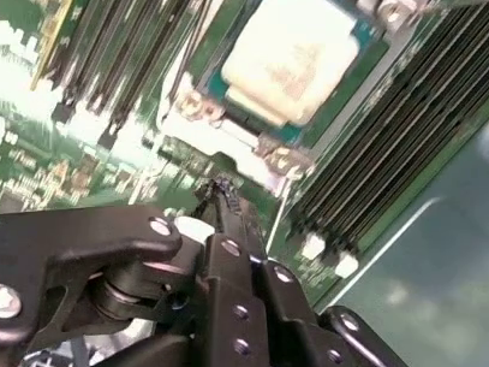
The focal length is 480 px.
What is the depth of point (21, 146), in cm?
21.2
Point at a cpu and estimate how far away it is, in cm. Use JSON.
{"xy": [299, 45], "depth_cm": 18.3}
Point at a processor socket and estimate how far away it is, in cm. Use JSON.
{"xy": [269, 149], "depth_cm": 20.8}
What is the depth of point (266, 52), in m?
0.184
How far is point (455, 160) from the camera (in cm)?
21.5
